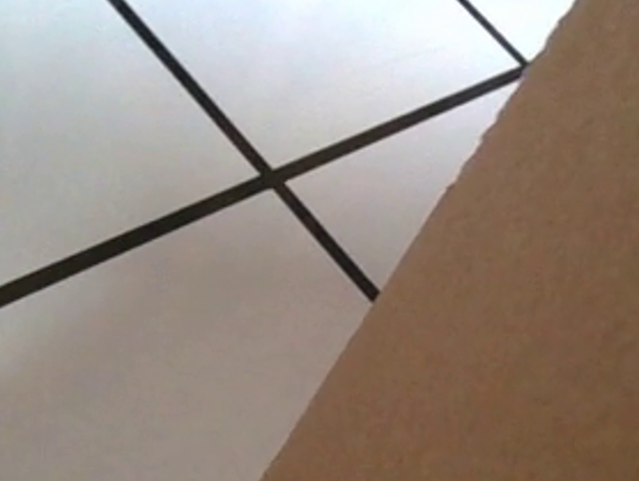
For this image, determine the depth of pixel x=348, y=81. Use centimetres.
23.6
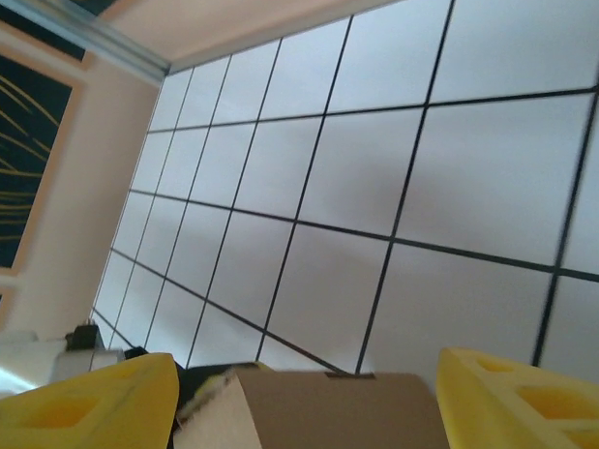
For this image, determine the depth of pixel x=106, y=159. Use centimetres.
66.1
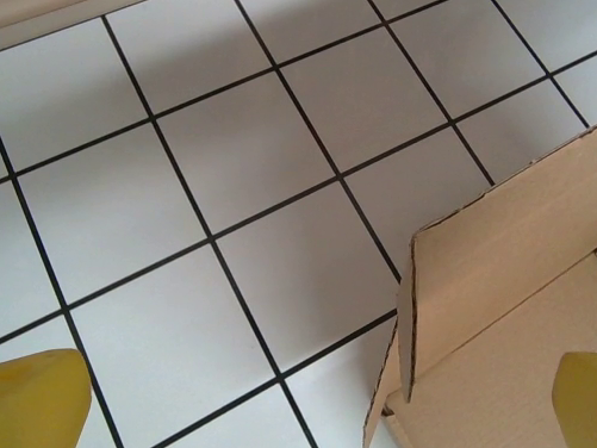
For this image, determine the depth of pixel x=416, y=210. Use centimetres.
33.4
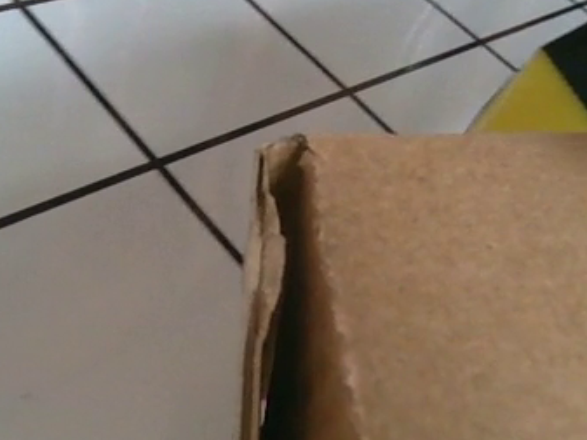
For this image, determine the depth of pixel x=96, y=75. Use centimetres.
26.6
